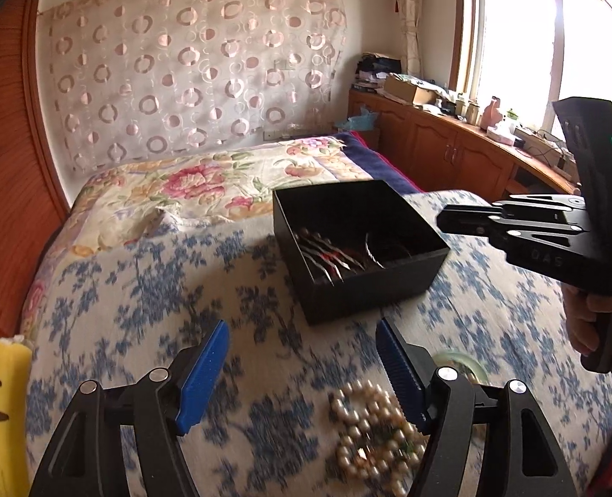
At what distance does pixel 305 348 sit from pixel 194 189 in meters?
0.927

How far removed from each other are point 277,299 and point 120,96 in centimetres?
199.1

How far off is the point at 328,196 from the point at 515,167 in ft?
4.011

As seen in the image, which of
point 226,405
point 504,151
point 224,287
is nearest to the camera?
point 226,405

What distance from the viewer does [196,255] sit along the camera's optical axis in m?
0.263

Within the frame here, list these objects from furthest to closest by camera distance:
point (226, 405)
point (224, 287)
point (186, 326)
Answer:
point (224, 287) → point (186, 326) → point (226, 405)

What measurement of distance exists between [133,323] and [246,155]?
1.110 metres

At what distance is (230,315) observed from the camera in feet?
0.692

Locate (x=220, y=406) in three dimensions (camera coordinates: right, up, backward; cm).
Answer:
(-6.0, -11.0, -15.2)

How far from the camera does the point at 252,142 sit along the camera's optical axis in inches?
77.30

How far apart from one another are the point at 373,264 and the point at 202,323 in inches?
6.50

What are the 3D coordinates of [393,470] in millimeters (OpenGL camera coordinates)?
(57, -143, -117)

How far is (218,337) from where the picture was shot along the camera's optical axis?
101mm

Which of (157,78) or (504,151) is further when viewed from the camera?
(157,78)

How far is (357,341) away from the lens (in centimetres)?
19.8

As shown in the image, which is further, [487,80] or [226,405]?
[487,80]

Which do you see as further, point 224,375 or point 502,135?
point 502,135

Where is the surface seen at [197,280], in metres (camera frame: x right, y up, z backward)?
(-0.105, -0.031, -0.238)

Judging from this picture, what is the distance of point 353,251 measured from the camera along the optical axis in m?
0.261

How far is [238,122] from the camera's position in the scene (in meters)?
1.806

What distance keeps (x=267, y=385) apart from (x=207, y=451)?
0.067 meters

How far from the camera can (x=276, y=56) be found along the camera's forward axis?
5.104 feet

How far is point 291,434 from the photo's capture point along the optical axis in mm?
141
